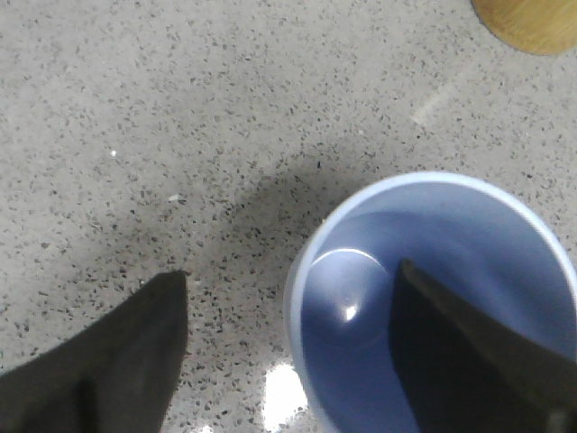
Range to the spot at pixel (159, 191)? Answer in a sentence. From the lens, the spot at pixel (159, 191) is about 21.6 centimetres away.
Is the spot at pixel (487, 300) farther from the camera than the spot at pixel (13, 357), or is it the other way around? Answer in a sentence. Between the spot at pixel (487, 300) and the spot at pixel (13, 357), the more distant from the lens is the spot at pixel (13, 357).
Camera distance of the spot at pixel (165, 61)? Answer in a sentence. Seen from the camera, the spot at pixel (165, 61) lies at a depth of 22.8 centimetres.
